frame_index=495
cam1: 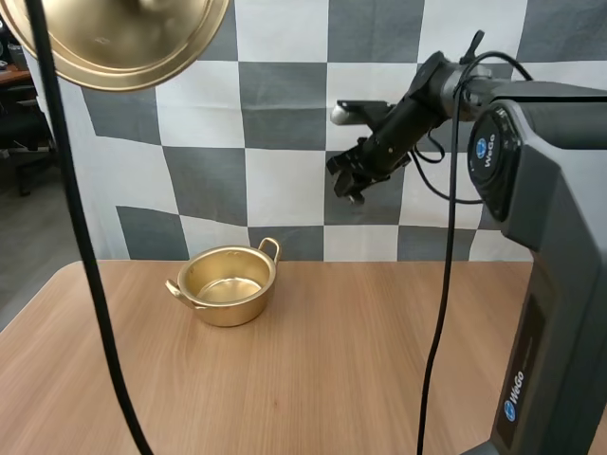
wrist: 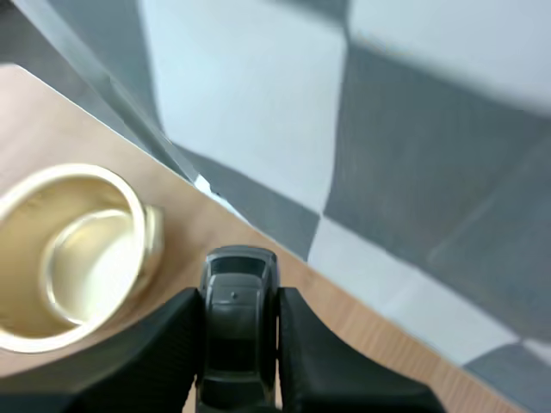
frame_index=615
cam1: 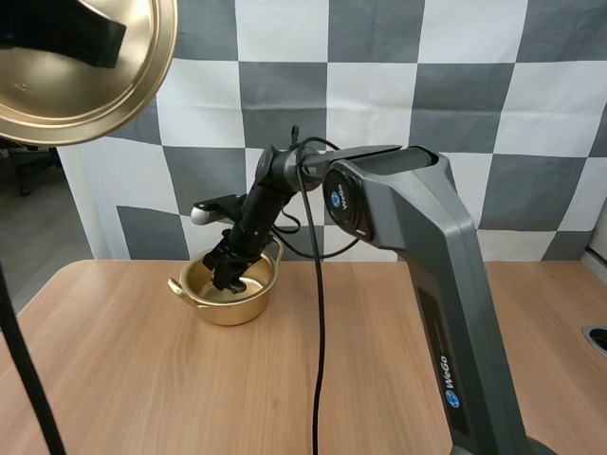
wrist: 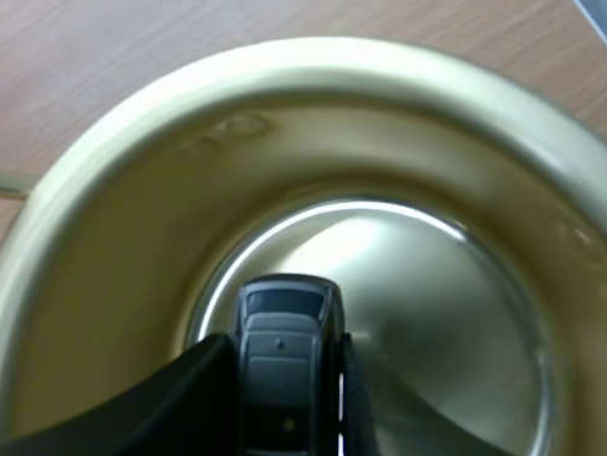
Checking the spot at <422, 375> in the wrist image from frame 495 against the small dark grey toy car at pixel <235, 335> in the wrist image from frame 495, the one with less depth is the small dark grey toy car at pixel <235, 335> in the wrist image from frame 495.
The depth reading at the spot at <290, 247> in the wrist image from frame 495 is 32.6 cm.
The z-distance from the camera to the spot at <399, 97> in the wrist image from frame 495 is 12.7 cm.
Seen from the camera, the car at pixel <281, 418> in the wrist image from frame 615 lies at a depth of 9.8 cm.
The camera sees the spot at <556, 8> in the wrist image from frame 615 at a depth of 13.6 cm.
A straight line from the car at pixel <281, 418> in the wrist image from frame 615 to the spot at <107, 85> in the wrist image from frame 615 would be 15.3 cm long.
